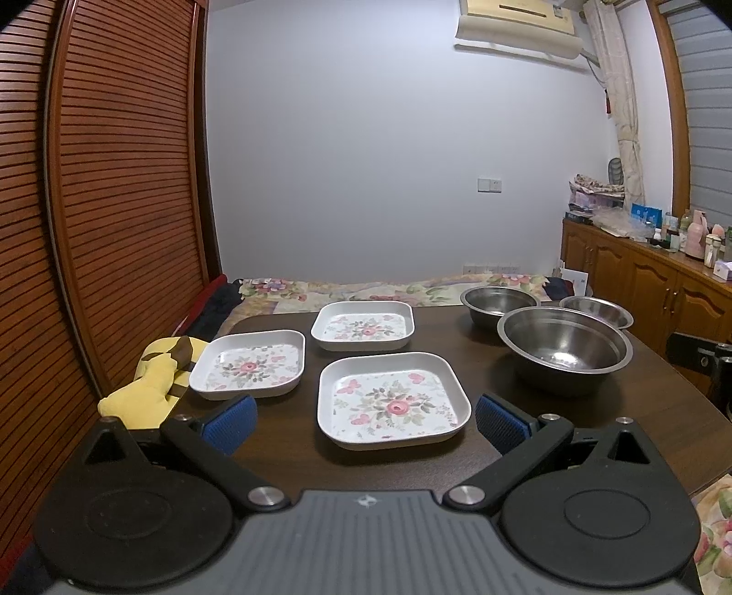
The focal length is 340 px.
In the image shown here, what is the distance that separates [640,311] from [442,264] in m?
1.34

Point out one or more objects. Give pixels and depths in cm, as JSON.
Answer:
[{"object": "slatted wardrobe", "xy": [115, 183], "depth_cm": 68.8}, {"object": "yellow plush toy", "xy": [151, 389], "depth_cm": 47.6}]

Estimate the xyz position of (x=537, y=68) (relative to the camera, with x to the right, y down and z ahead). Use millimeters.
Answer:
(1176, -1742, 1662)

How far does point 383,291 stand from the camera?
149.5 cm

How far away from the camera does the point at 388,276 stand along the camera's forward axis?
2327 mm

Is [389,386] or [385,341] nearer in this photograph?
[389,386]

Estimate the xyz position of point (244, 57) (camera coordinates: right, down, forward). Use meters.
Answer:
(-0.855, -1.804, 1.708)

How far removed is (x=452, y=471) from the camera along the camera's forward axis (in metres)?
0.27

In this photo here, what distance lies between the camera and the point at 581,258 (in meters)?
1.91

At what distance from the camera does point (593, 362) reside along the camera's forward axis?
377 mm

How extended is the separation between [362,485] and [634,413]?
0.31m

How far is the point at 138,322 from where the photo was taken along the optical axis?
0.85 metres

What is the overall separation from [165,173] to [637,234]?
226.4 cm

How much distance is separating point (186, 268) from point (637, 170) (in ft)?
8.35

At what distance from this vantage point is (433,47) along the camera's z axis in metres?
1.67

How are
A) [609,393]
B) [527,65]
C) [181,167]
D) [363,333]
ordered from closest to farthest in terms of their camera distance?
1. [609,393]
2. [363,333]
3. [181,167]
4. [527,65]

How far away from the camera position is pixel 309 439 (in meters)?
0.31

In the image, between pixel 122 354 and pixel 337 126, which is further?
pixel 337 126
